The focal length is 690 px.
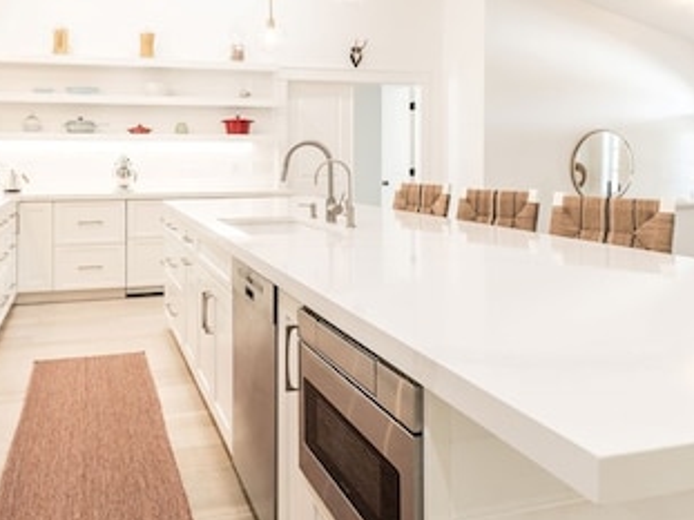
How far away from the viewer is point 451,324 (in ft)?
3.46

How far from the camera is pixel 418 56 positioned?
728cm

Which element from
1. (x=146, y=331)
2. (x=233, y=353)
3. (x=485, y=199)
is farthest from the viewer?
(x=146, y=331)

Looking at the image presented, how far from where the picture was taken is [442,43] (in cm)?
735

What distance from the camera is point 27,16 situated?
594cm

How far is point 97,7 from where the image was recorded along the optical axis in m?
6.16

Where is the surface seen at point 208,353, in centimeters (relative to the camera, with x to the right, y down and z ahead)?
(-56, 37, 277)

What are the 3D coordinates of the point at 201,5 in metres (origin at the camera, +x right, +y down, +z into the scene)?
(-1.41, -2.47, 6.48)

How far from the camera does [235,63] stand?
21.1ft

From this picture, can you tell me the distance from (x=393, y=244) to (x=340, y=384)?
3.18 feet

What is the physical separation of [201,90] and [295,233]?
14.7 feet

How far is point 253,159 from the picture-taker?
6.83 meters

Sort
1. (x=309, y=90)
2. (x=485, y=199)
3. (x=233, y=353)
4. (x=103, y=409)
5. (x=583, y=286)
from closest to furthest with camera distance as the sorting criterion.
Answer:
(x=583, y=286)
(x=233, y=353)
(x=103, y=409)
(x=485, y=199)
(x=309, y=90)

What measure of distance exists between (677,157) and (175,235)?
20.2ft

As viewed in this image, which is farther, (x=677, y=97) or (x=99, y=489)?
(x=677, y=97)

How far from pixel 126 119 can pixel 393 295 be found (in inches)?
224

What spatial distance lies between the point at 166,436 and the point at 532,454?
7.87ft

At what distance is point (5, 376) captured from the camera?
142 inches

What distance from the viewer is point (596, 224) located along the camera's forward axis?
2.83m

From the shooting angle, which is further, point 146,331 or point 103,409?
point 146,331

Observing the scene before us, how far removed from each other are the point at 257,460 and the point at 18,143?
5.16 m

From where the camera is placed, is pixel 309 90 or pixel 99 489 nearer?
pixel 99 489

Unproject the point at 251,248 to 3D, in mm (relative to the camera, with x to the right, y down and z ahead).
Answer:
(-277, -34, 1948)
